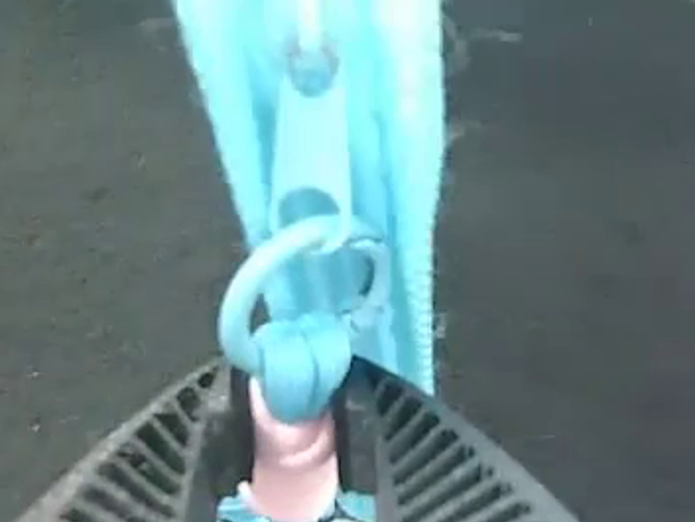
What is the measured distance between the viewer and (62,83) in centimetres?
35.2

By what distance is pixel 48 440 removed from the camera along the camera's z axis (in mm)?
264

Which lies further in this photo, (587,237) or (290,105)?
(587,237)

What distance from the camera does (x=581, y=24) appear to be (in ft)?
1.243

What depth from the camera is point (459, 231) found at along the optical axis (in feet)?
1.026

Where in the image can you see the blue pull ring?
[304, 280]

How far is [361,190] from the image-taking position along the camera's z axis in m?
0.132

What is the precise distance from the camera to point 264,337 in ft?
0.408

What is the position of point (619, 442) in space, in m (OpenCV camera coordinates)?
(0.082, 0.054, 0.267)

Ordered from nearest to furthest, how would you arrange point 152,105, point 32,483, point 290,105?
point 290,105 < point 32,483 < point 152,105

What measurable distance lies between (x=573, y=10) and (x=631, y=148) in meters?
0.080

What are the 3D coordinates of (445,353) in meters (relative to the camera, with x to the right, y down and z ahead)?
(0.031, 0.030, 0.283)

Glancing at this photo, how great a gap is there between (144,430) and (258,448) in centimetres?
2.0

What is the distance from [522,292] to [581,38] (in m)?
0.134

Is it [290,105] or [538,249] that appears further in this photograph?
[538,249]

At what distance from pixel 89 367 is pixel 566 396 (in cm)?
14.8

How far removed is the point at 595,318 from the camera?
293 millimetres

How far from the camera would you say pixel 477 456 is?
107mm
